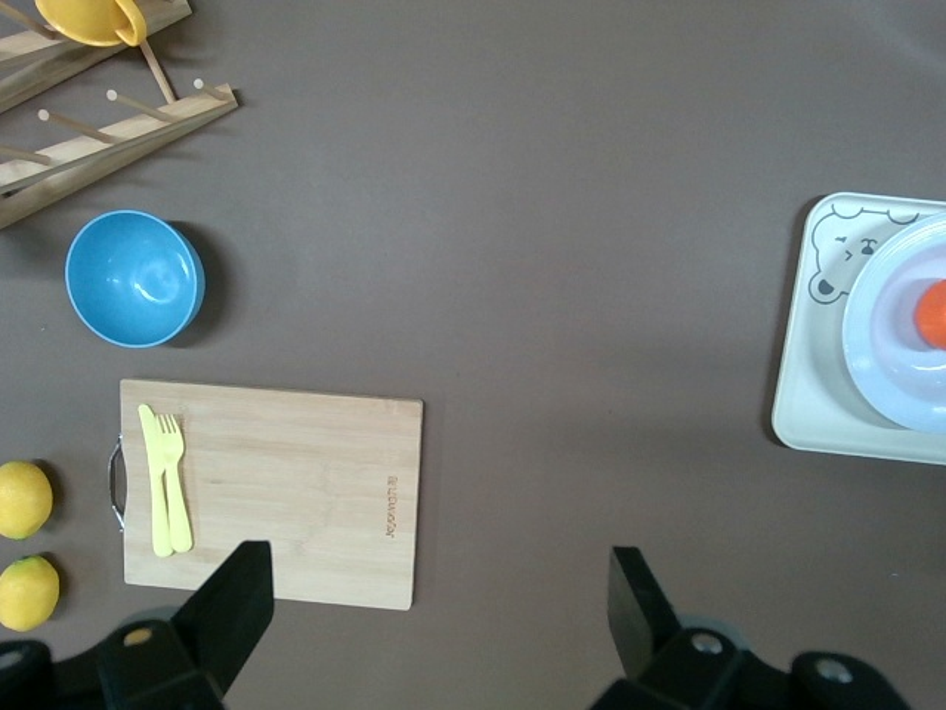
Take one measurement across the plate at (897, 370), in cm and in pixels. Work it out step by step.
Physical size: about 19.2 cm
Edge pixels: (894, 237), (894, 422)
Size in the image = 422 - 237 = 185 px
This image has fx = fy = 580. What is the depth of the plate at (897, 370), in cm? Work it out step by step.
Depth = focal length * physical size / size in the image = 580 * 19.2 / 185 = 60.2 cm
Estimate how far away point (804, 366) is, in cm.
59.6
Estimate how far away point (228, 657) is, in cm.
12.4
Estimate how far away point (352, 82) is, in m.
0.580
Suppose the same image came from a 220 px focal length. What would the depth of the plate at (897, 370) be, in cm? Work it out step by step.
Depth = focal length * physical size / size in the image = 220 * 19.2 / 185 = 22.8 cm
